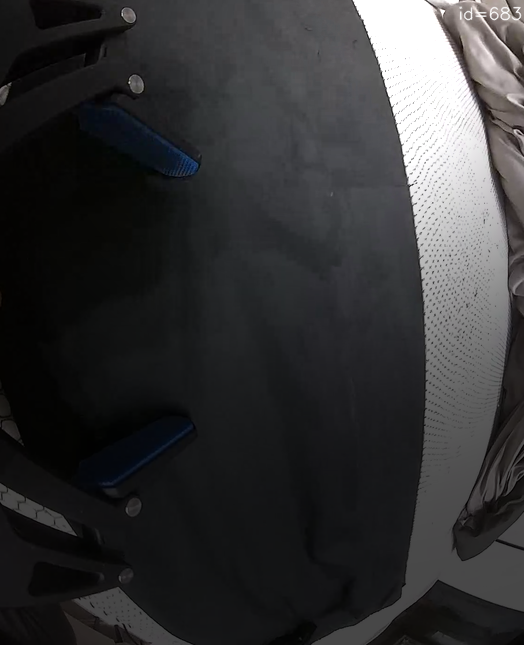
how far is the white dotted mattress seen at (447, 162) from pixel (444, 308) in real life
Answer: 6.8 inches
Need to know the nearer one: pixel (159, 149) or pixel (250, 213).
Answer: Pixel (159, 149)
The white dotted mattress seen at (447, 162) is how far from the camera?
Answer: 9.7 inches
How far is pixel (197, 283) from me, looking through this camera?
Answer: 4.8 inches
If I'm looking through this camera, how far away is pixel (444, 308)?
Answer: 10.4 inches
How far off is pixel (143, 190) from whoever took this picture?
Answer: 4.1 inches
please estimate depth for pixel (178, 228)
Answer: 4.5 inches
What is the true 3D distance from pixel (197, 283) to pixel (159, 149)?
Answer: 2.3 inches
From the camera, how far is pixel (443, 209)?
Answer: 9.6 inches
